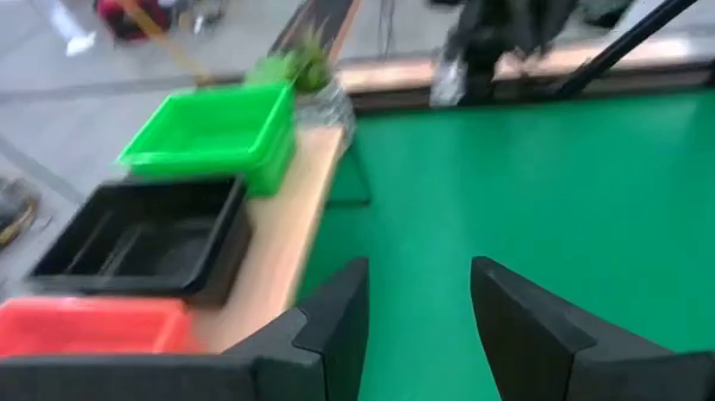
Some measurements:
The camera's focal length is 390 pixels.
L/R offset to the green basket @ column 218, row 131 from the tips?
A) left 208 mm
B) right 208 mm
A) left 208 mm
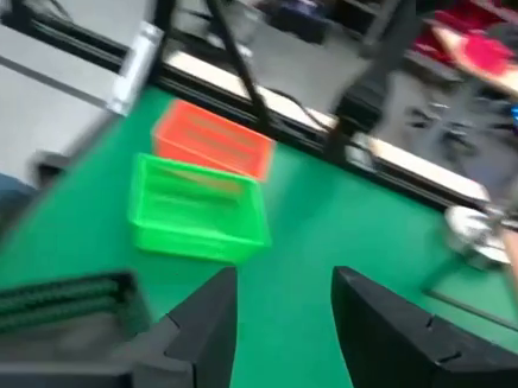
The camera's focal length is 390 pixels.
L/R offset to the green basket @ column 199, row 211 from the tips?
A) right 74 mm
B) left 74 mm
B) left 74 mm
